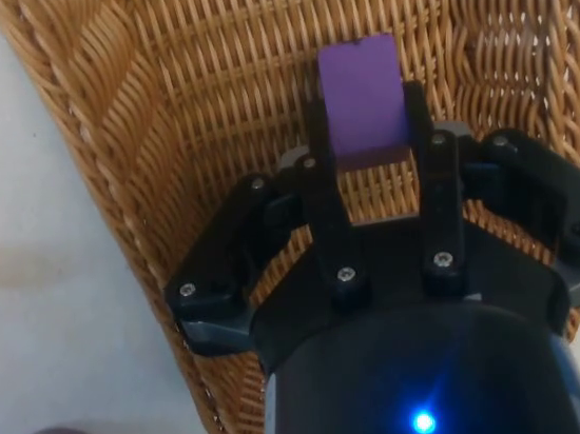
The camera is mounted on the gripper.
Q: distance between the point at (334, 7) and the point at (77, 130), in centimetres? Tell me briefly. -> The distance is about 11.8 cm.
I'd like the distance from the camera to the point at (334, 7). (in centimetres) Tell me briefly. -> That's 27.0 cm.
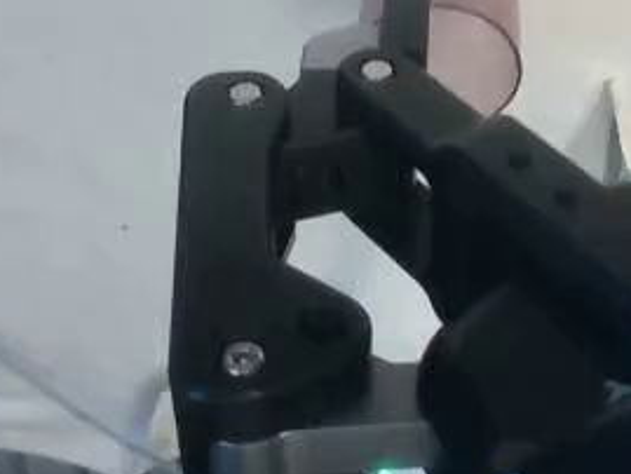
Q: distance between the point at (34, 432) and the point at (198, 5), in centimetres? Tell me briefly. -> The distance is about 39.8 cm.
I'd like the distance from the camera to the point at (592, 80). (in centimetres) Tell me briefly. -> That's 69.3 cm.
